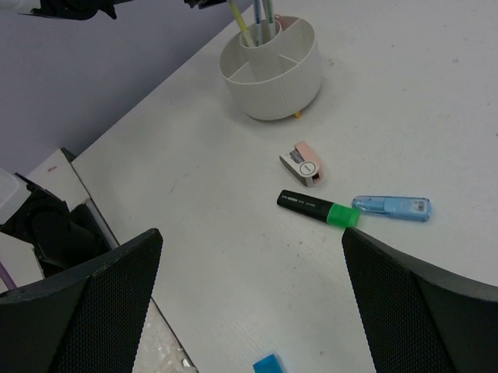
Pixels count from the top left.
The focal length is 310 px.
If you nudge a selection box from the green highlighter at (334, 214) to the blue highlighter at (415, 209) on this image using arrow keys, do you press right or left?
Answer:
right
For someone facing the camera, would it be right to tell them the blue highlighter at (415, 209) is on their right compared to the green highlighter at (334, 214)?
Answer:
no
